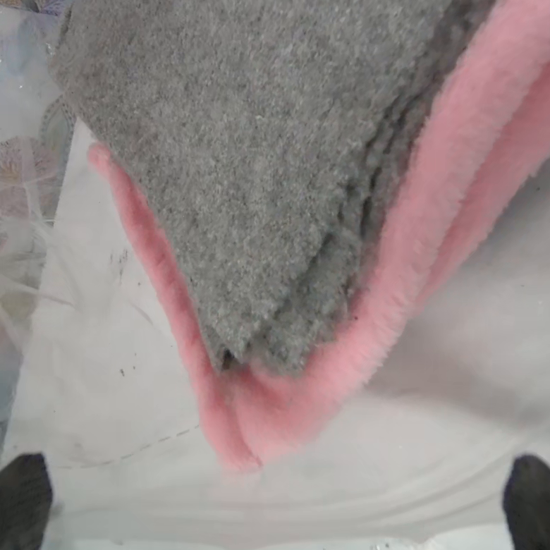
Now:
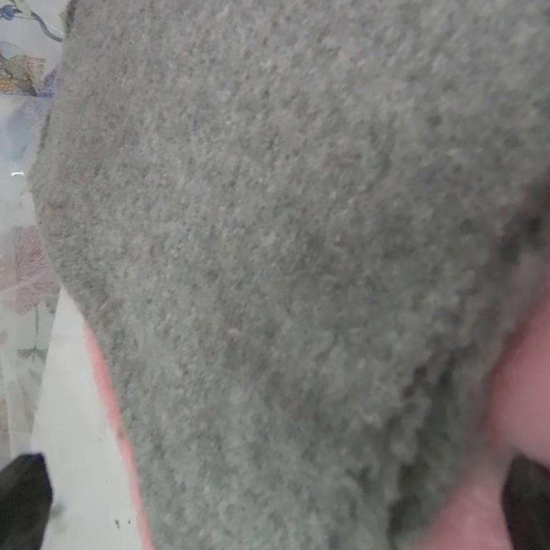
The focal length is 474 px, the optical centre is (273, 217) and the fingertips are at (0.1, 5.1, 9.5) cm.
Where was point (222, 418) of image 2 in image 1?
[247, 182]
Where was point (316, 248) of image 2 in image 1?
[322, 46]
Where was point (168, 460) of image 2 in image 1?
[202, 226]
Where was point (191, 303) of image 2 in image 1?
[223, 112]
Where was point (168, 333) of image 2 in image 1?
[202, 140]
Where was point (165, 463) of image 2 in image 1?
[199, 229]
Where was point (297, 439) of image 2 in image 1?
[304, 176]
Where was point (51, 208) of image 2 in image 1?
[83, 79]
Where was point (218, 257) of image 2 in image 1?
[246, 73]
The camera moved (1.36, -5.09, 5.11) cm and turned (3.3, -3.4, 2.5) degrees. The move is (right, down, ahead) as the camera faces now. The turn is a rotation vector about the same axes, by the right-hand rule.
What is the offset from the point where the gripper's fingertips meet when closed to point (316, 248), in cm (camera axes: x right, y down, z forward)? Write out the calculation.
Match in image 1: (322, 46)
Lens distortion: small, but non-square pixels can throw off triangulation
Depth: about 11.1 cm
Right of the camera = (x - centre x) * depth / focal length = (316 - 273) * 11.1 / 474 = 1.0 cm
Down from the camera = (y - centre y) * depth / focal length = (248 - 217) * 11.1 / 474 = 0.7 cm
From the fingertips = (right, down, depth) - fingertips = (1.0, 0.7, 11.1) - (0.1, 5.1, 9.5) = (0.9, -4.4, 1.6) cm
Is that point where the fingertips would close? no
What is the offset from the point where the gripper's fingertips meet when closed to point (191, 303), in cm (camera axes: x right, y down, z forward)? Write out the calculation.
Match in image 1: (223, 112)
Lens distortion: small, but non-square pixels can throw off triangulation
Depth: about 14.2 cm
Right of the camera: about -2.5 cm
Down from the camera: about 2.4 cm
From the fingertips = (right, down, depth) - fingertips = (-2.5, 2.4, 14.2) - (0.1, 5.1, 9.5) = (-2.6, -2.7, 4.7) cm
Is that point where the fingertips would close? no
